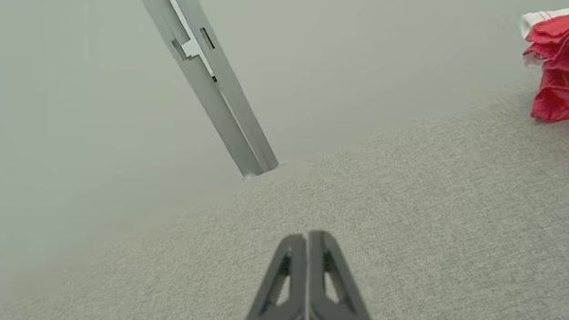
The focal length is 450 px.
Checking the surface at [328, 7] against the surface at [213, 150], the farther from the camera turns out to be the surface at [213, 150].
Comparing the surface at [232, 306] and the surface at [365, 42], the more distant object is the surface at [365, 42].
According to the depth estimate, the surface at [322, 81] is 0.764 metres from the camera.
